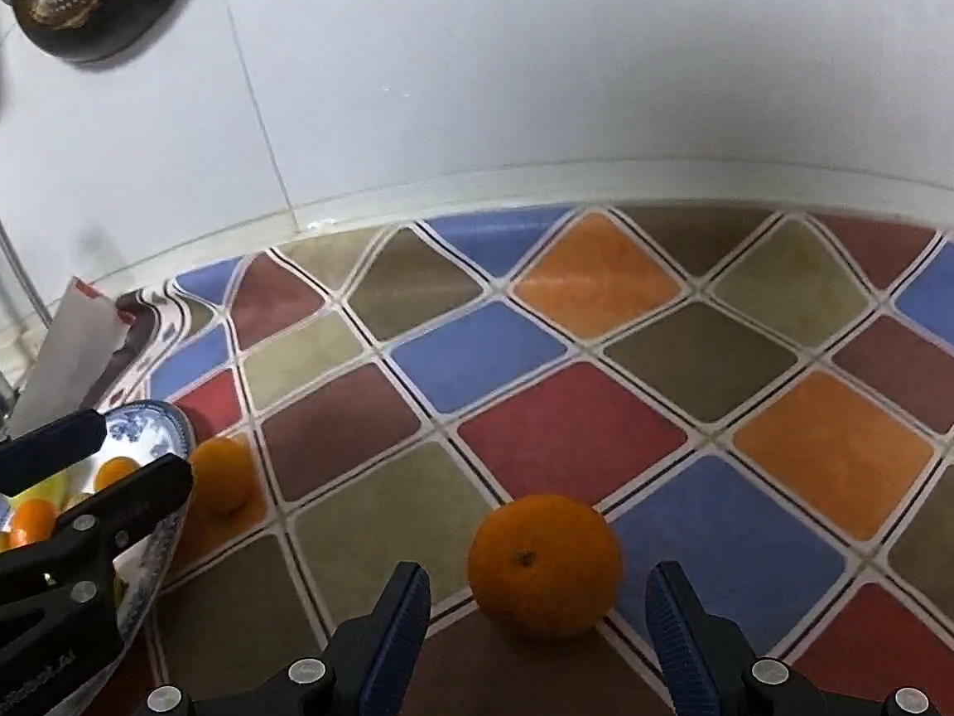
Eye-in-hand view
On screen, must the orange at (546, 558) move down or up to reach the blue-and-white plate at (146, 431)?
Answer: up
Is the orange at (546, 558) narrow enough for the jaws at an opening of 5.3 cm? Write 1 for yes and 0 for no.
Answer: 1
right or left: where does the blue-and-white plate at (146, 431) have to go to get to the orange at (546, 558)?
Answer: right
To reach where the blue-and-white plate at (146, 431) sits, must the orange at (546, 558) move closer to the camera or farther from the camera?
Answer: farther
